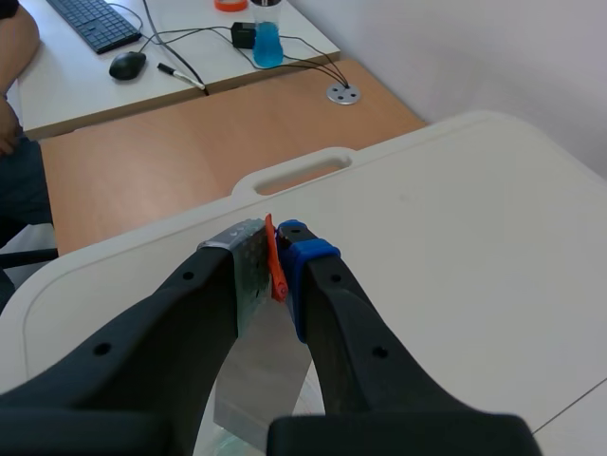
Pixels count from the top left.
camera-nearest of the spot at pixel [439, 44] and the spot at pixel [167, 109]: The spot at pixel [439, 44]
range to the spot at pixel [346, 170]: 14.2 in
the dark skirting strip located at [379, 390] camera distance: Not in the image
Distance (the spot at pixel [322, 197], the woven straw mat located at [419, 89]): Not in frame
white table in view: Yes
